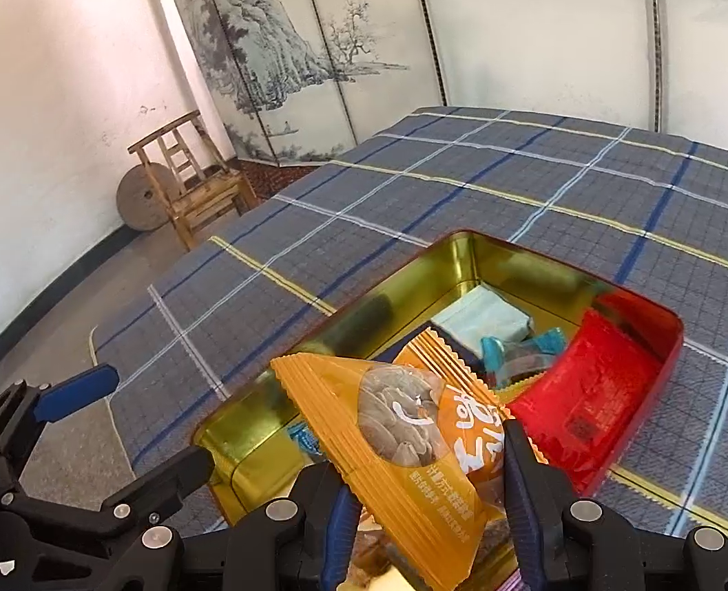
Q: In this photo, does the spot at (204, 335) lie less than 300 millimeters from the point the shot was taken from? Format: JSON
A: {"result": false}
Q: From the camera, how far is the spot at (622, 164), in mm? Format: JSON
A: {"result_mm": 411}
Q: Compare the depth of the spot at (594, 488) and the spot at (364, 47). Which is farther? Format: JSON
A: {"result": "spot at (364, 47)"}
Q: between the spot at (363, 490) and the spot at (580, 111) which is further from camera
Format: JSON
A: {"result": "spot at (580, 111)"}
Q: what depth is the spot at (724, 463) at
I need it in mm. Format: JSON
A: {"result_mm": 151}
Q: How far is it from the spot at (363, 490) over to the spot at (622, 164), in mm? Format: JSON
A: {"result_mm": 483}
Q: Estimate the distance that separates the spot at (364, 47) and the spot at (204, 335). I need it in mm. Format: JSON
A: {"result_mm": 987}
